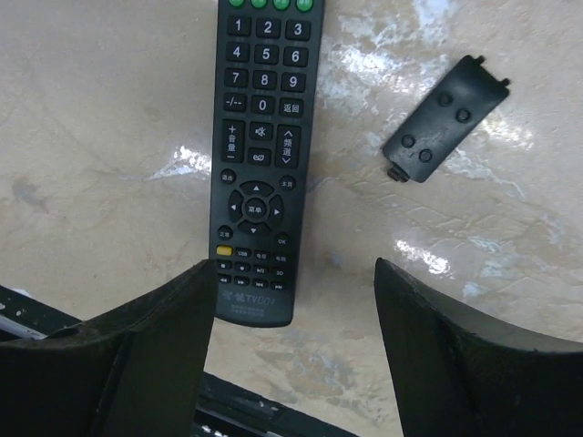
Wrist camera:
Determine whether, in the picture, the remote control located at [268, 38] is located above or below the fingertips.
The remote control located at [268, 38] appears above the fingertips in the picture.
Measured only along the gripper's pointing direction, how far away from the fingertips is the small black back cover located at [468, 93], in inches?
Around 2.7 in forward.
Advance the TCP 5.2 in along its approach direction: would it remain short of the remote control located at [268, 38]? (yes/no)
No.
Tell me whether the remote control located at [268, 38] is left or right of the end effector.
That's left.
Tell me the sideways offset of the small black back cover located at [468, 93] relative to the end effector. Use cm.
8.0 cm to the right.
